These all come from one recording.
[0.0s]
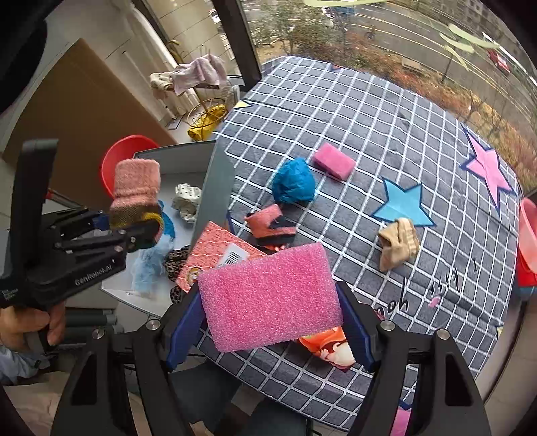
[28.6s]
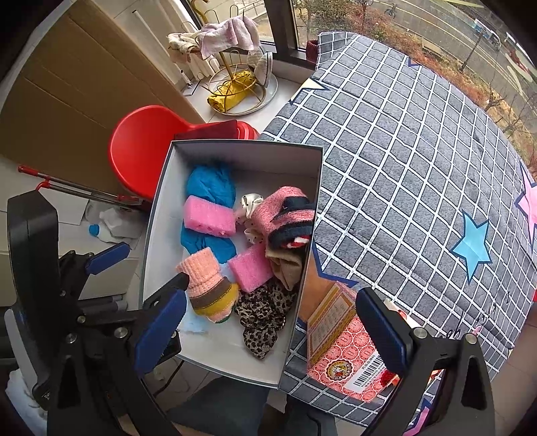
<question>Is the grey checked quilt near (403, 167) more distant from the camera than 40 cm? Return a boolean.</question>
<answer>false</answer>
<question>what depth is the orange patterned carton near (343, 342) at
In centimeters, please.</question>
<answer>approx. 14.1 cm</answer>
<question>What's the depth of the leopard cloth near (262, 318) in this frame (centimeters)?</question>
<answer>approx. 25.8 cm</answer>
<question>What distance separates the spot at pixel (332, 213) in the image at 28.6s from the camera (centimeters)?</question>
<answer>approx. 29.9 cm</answer>
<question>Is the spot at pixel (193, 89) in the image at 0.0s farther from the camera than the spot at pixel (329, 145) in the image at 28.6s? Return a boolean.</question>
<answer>true</answer>
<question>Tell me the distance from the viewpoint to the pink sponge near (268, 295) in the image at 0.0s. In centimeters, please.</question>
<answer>approx. 10.2 cm</answer>
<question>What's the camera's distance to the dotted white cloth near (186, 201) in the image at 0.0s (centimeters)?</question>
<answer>approx. 33.8 cm</answer>
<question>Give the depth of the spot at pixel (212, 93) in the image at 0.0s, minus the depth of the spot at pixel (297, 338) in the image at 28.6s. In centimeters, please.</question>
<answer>77.5 cm</answer>
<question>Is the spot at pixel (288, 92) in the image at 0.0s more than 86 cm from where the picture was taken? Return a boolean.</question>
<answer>false</answer>
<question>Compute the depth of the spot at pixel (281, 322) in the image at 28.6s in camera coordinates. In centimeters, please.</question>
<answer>approx. 26.6 cm</answer>
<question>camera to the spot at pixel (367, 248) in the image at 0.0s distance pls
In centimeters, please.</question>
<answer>approx. 31.2 cm</answer>
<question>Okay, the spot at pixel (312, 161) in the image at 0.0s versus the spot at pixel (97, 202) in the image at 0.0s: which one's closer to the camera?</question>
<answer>the spot at pixel (312, 161) in the image at 0.0s</answer>
